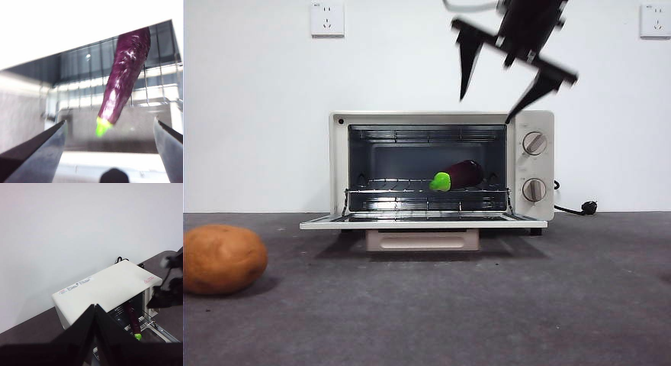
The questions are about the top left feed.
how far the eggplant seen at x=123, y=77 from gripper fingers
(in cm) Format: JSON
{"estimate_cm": 9.9}
